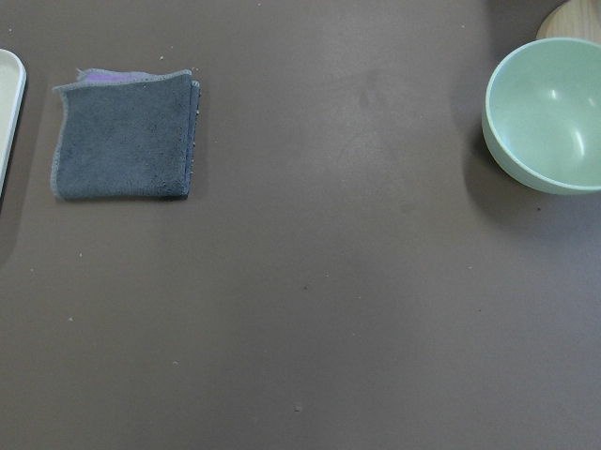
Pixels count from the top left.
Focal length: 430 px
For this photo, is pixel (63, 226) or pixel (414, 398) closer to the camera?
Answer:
pixel (414, 398)
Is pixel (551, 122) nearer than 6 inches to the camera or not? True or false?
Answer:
False
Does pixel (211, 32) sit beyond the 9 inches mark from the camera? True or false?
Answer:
True
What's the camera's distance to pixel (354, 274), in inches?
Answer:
14.3
